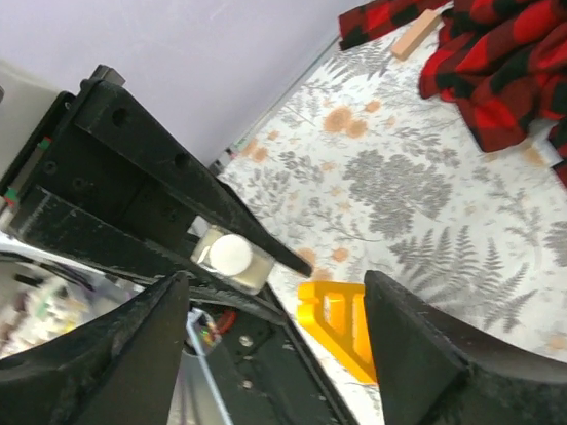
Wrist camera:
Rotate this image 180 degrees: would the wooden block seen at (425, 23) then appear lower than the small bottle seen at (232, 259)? yes
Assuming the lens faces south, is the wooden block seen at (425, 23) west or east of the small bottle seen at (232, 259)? west
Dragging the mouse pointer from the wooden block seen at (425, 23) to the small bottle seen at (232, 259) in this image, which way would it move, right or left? left
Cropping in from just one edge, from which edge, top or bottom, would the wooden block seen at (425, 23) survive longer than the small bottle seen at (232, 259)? bottom
